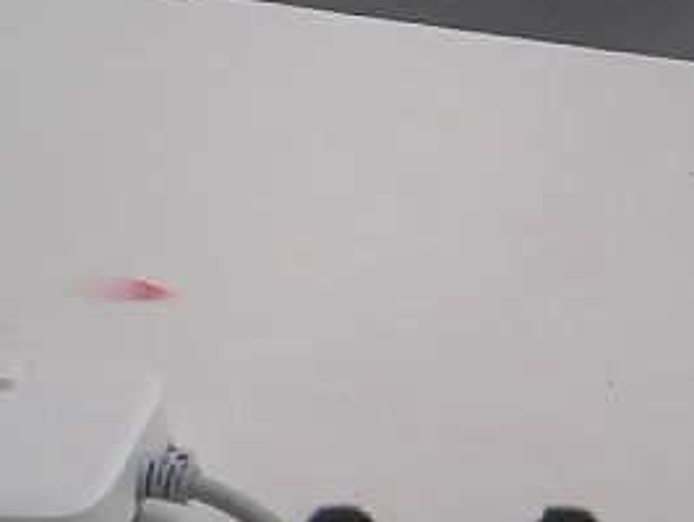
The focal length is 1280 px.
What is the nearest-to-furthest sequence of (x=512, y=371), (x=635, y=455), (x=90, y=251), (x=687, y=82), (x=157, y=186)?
1. (x=635, y=455)
2. (x=512, y=371)
3. (x=90, y=251)
4. (x=157, y=186)
5. (x=687, y=82)

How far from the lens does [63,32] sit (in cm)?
68.6

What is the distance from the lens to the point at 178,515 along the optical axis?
379mm

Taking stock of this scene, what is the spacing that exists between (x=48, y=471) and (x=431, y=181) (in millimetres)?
255

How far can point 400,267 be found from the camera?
49.9 centimetres

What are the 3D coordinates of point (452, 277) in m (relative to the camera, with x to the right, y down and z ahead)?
(0.041, 0.007, 0.495)

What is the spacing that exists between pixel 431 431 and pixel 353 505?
4.4cm

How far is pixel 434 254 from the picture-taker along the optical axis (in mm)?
509

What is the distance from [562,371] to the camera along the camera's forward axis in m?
0.444

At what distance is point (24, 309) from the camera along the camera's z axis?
0.471 m

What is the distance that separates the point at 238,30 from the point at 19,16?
11.5 cm

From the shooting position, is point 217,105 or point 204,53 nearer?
point 217,105

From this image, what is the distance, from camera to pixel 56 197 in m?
0.540

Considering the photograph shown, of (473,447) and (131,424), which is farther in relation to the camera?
(473,447)

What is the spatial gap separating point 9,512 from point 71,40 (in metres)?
0.388

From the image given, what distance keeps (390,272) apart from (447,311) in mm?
33

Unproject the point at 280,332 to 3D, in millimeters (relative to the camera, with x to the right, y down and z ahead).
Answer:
(-24, 26, 461)

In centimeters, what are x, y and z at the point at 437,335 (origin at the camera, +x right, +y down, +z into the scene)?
(3.2, 2.7, 46.1)

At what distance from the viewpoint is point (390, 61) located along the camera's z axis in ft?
2.196

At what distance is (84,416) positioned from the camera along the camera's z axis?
0.371 metres

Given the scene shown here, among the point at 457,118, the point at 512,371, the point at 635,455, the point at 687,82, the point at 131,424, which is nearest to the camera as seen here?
the point at 131,424

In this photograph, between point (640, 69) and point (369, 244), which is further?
point (640, 69)

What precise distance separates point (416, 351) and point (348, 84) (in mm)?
225
